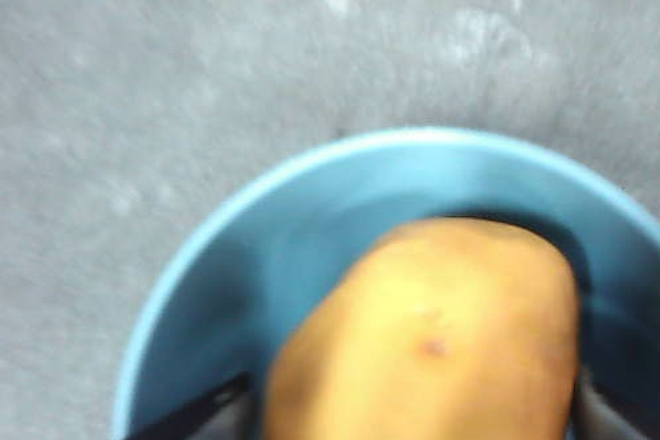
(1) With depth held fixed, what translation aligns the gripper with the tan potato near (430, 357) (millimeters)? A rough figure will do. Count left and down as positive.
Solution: (-3, -22)
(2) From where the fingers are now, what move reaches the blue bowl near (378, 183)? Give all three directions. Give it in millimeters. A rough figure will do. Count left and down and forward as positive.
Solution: (8, -42, 20)
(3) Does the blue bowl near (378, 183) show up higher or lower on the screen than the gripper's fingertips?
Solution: higher
